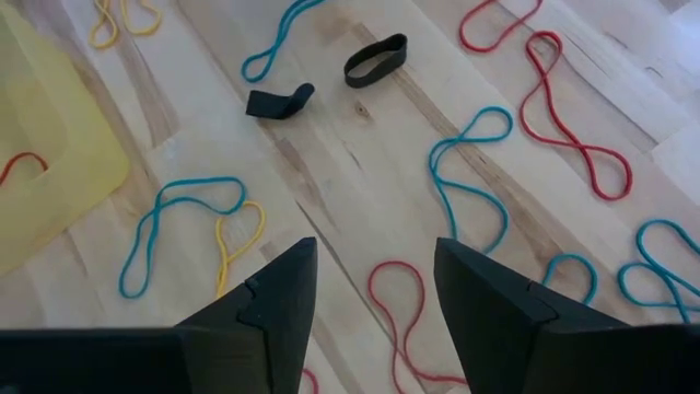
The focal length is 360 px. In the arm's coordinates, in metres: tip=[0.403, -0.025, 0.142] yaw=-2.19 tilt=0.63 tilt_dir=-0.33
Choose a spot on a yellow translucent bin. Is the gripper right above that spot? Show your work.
Yellow translucent bin: pixel (85, 157)
Where the gripper would land: (406, 273)
Error right in the picture ≈ -0.233 m
Error up in the picture ≈ 0.083 m
Picture right, in the arm's axes = (cos(yaw), sin(yaw)) = (cos(-2.19), sin(-2.19)) = (-0.580, -0.814)
Picture up, in the arm's axes = (-sin(yaw), cos(yaw)) = (0.814, -0.580)
Move = error right * picture right + error up * picture up = -0.233 * (-0.580, -0.814) + 0.083 * (0.814, -0.580) = (0.203, 0.142) m
Goal = tip + move = (0.403, -0.025) + (0.203, 0.142) = (0.606, 0.117) m
Length of the move = sqrt(0.203^2 + 0.142^2) = 0.248 m
Lined up (within 0.02 m)? 0.248 >= 0.02, so no
